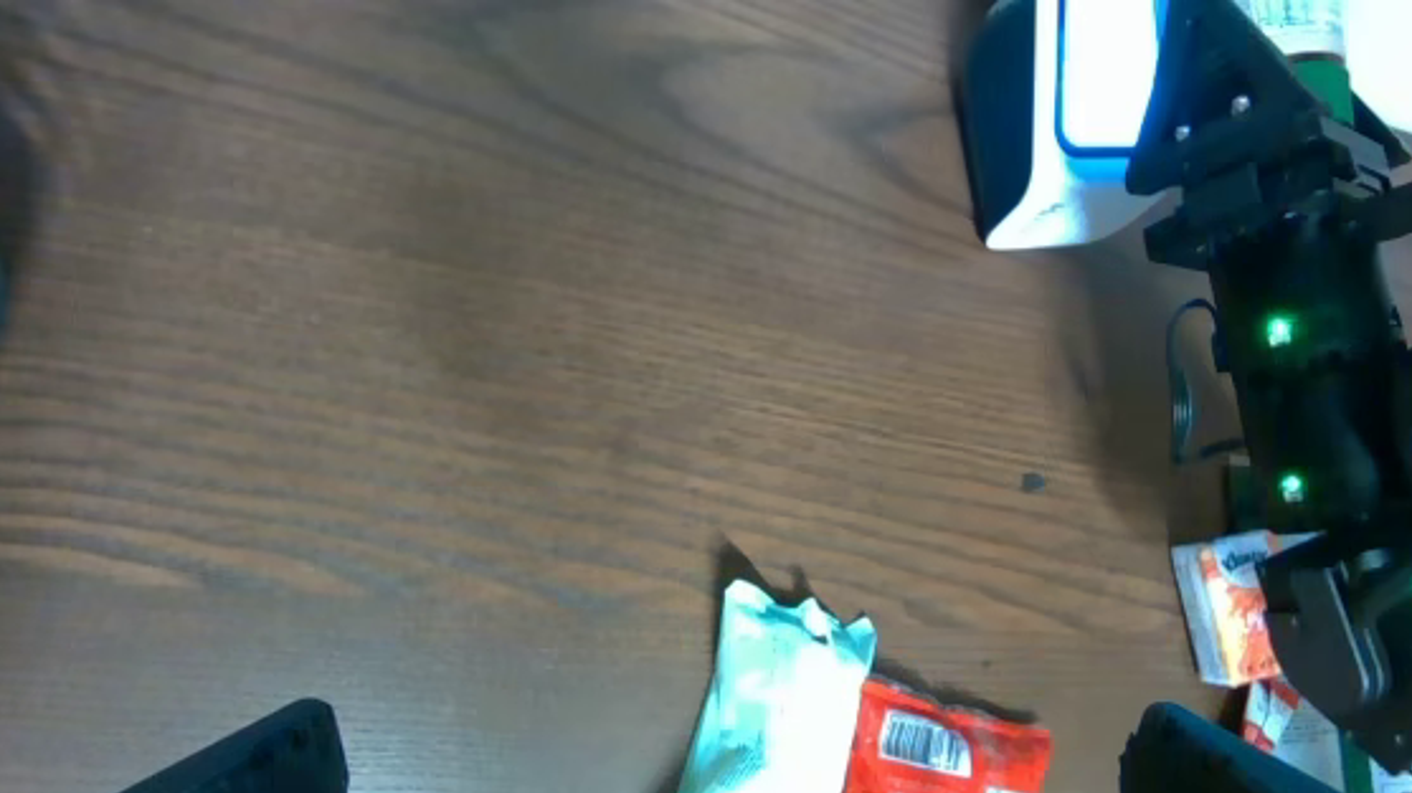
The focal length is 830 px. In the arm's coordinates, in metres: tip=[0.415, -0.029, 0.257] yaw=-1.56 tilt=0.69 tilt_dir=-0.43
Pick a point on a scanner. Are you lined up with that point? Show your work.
Scanner: at (1063, 115)
Going straight down, the gripper lands at: (512, 632)
Gap right in the image: about 0.231 m
Gap up in the image: about 0.237 m
Image right, in the arm's axes = (cos(yaw), sin(yaw)) = (cos(-1.56), sin(-1.56)) = (0.011, -1.000)
Image up, in the arm's axes = (-sin(yaw), cos(yaw)) = (1.000, 0.011)
Move = gap right * image right + gap up * image up = 0.231 * (0.011, -1.000) + 0.237 * (1.000, 0.011) = (0.240, -0.228) m
Target = tip + move = (0.415, -0.029) + (0.240, -0.228) = (0.655, -0.257) m
Distance to move = sqrt(0.240^2 + (-0.228)^2) = 0.331 m
Lined up (within 0.02 m)? 0.331 >= 0.02, so no
